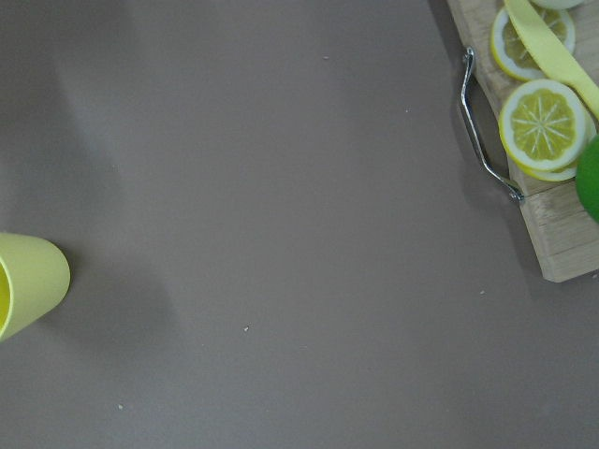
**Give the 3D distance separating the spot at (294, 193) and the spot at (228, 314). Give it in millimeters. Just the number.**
101

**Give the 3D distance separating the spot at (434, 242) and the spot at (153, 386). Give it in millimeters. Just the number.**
231

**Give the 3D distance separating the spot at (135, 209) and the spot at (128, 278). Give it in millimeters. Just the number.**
51

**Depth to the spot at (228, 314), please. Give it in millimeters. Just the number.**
318

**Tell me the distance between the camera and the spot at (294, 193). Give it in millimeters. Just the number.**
316

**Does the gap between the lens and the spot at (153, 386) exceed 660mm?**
No

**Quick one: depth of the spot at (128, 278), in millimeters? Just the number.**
317

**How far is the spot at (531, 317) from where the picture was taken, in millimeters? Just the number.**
319

